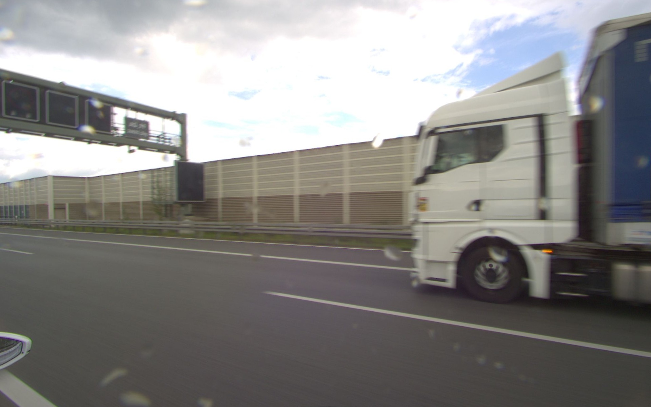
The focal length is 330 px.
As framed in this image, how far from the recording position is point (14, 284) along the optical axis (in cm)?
693

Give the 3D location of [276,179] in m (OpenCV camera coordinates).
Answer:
(-3.66, -2.13, 24.68)

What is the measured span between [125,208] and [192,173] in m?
15.1

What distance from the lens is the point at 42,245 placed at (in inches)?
607

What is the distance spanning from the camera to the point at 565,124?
502cm

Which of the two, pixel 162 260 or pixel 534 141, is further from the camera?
pixel 162 260

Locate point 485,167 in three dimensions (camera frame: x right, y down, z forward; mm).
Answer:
(2668, -680, 5567)

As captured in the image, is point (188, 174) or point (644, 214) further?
point (188, 174)

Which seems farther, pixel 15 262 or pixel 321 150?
pixel 321 150

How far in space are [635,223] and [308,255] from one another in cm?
853

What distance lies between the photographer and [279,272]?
8.33 meters

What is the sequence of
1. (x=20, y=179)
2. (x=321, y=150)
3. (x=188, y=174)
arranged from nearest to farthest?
(x=321, y=150) < (x=188, y=174) < (x=20, y=179)

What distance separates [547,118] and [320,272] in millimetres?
5657

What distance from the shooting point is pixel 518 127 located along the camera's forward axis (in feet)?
17.4

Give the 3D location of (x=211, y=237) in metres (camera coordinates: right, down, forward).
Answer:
(-6.95, 1.65, 20.22)

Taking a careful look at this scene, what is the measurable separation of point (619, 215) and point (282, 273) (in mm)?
6437

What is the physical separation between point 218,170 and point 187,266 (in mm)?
19934

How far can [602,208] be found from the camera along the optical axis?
15.7ft

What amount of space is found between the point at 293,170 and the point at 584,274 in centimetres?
2027

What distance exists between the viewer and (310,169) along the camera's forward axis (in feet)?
75.6

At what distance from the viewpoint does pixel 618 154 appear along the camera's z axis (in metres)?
4.70

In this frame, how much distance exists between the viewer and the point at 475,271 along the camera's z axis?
579 centimetres

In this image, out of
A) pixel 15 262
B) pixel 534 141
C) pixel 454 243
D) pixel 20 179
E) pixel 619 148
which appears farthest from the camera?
pixel 20 179
